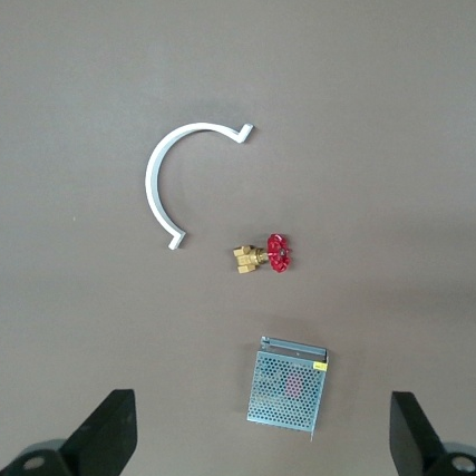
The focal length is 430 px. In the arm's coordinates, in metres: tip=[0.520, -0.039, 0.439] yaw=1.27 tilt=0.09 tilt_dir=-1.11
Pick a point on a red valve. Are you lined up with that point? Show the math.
Red valve: pixel (278, 246)
Going straight down, the gripper lands at: (304, 248)
Offset right in the picture ≈ -0.032 m
Offset up in the picture ≈ 0.008 m
Picture right, in the arm's axes = (cos(yaw), sin(yaw)) = (cos(1.27), sin(1.27)) = (0.296, 0.955)
Picture up, in the arm's axes = (-sin(yaw), cos(yaw)) = (-0.955, 0.296)
Move = offset right · picture right + offset up · picture up = -0.032 · (0.296, 0.955) + 0.008 · (-0.955, 0.296) = (-0.017, -0.028) m
Goal = tip + move = (0.520, -0.039) + (-0.017, -0.028) = (0.503, -0.067) m
Length of the move = √((-0.017)² + (-0.028)²) = 0.033 m
Lined up (within 0.02 m)? 0.033 ≥ 0.02, so no
